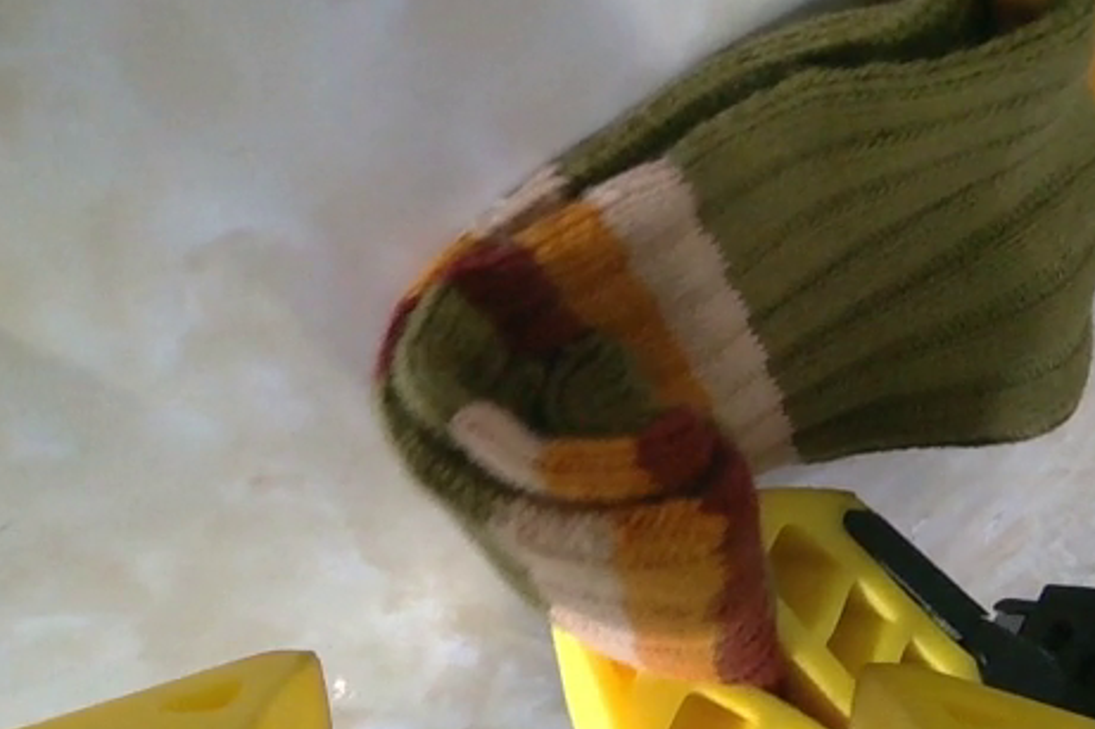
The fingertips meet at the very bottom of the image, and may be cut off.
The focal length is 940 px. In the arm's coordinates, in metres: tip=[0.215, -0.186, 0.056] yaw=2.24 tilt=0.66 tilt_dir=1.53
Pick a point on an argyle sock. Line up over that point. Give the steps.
Argyle sock: at (844, 248)
Spot straight below the gripper: (416, 407)
Offset right in the image: about 0.056 m
Offset up in the image: about 0.012 m
Image right, in the arm's axes = (cos(yaw), sin(yaw)) = (cos(2.24), sin(2.24)) = (-0.620, 0.784)
Image up, in the arm's axes = (-sin(yaw), cos(yaw)) = (-0.784, -0.620)
Move = offset right * image right + offset up * image up = 0.056 * (-0.620, 0.784) + 0.012 * (-0.784, -0.620) = (-0.044, 0.036) m
New position = tip + move = (0.215, -0.186) + (-0.044, 0.036) = (0.171, -0.150) m
Distance to move = sqrt((-0.044)^2 + 0.036^2) = 0.057 m
Lined up before the move (within 0.02 m)? 0.057 >= 0.02, so no
